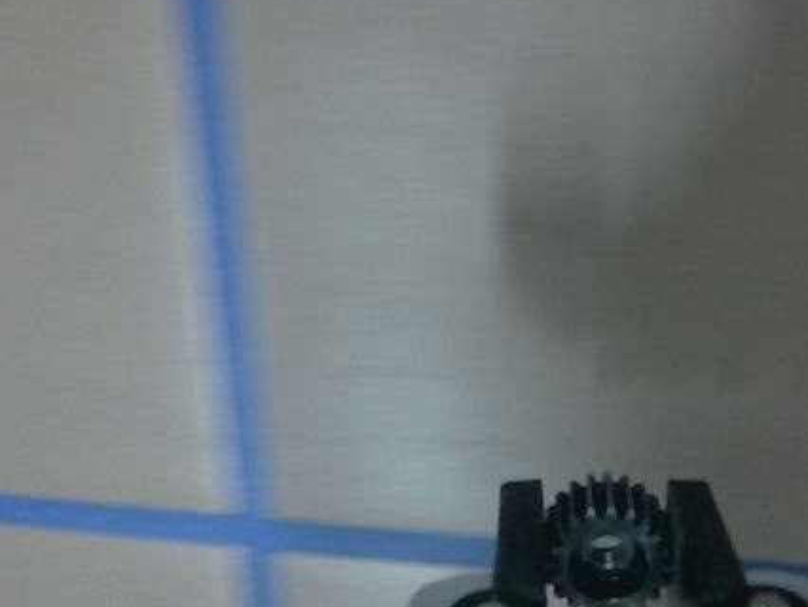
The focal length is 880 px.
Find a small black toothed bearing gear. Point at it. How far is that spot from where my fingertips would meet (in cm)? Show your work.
Where the fingertips would meet: pixel (604, 535), depth: about 16.0 cm
Small black toothed bearing gear: pixel (609, 543), depth: about 13.9 cm
Ahead = object depth - fingertip depth = 13.9 - 16.0 = -2.1 cm
Right of the fingertips: about -0.1 cm
Down from the fingertips: about -0.6 cm
Distance = sqrt(ahead^2 + right^2 + down^2) = sqrt((-2.1)^2 + (-0.1)^2 + (-0.6)^2) = 2.2 cm
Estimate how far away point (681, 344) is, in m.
0.219
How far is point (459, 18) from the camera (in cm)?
20.6
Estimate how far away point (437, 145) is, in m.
0.214
